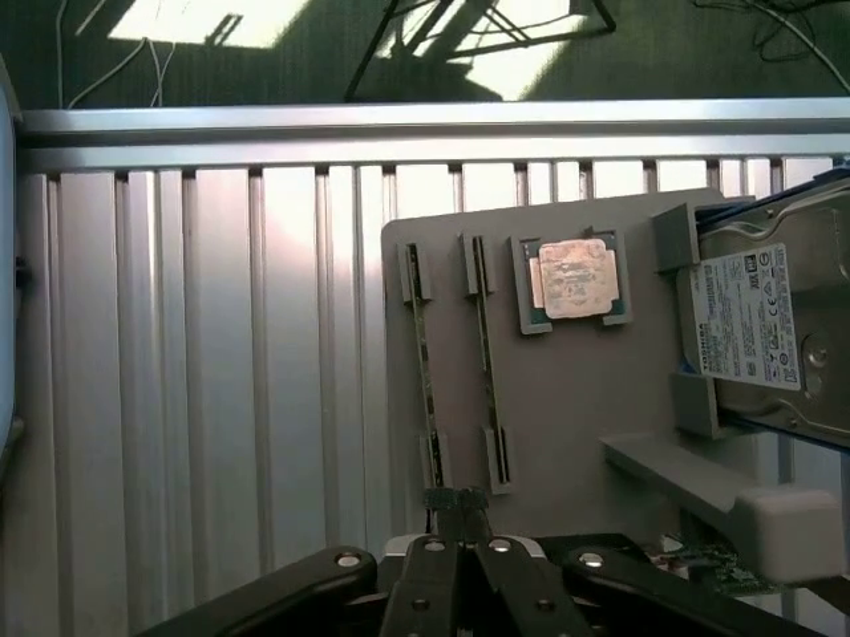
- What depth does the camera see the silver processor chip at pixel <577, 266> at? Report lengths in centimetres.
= 29.6
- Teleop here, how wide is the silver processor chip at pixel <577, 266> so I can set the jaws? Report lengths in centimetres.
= 4.2
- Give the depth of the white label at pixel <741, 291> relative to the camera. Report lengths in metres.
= 0.245
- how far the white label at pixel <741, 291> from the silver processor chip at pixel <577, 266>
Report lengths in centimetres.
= 8.3
